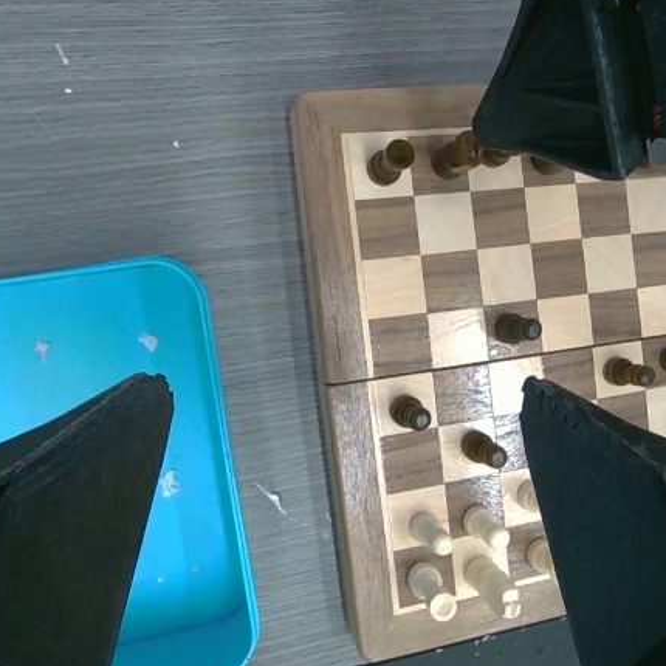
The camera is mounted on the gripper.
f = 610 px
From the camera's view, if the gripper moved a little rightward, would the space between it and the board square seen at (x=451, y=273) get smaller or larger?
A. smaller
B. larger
A. smaller
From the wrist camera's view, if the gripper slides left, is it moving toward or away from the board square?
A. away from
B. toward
A. away from
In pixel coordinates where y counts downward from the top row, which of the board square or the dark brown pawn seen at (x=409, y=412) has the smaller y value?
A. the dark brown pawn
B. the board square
B. the board square
